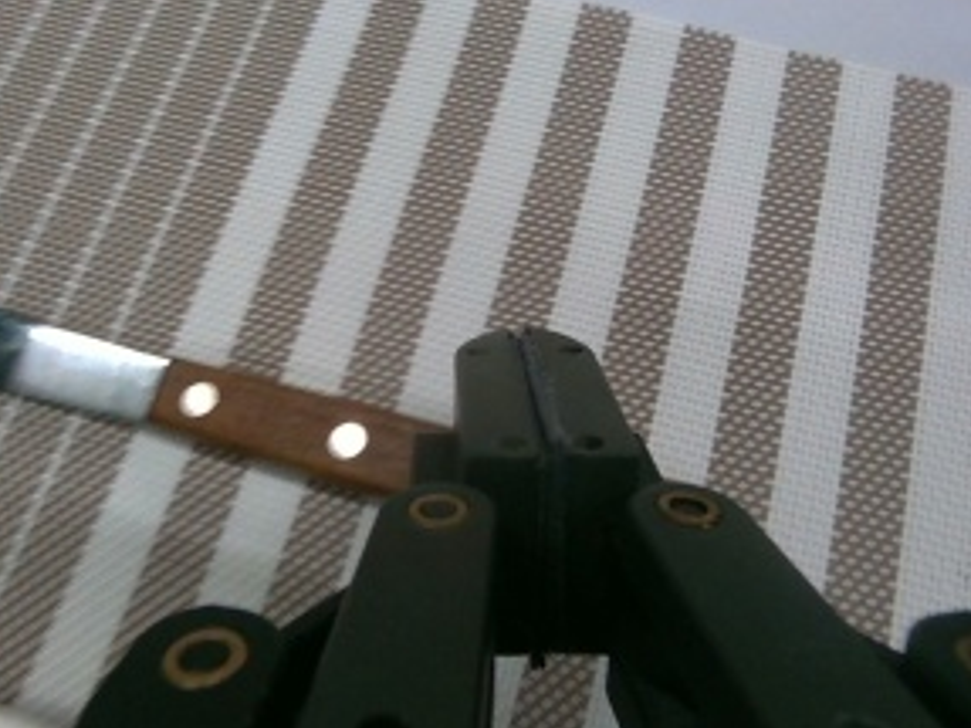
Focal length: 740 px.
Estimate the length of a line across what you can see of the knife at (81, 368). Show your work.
Actual size: about 1.4 cm
Edges: (70, 407), (91, 335)
Size in pixels = sqrt((91 - 70)^2 + (407 - 335)^2) = 75 px
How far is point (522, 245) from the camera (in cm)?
14.4
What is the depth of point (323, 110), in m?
0.155
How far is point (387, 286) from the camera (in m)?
0.142
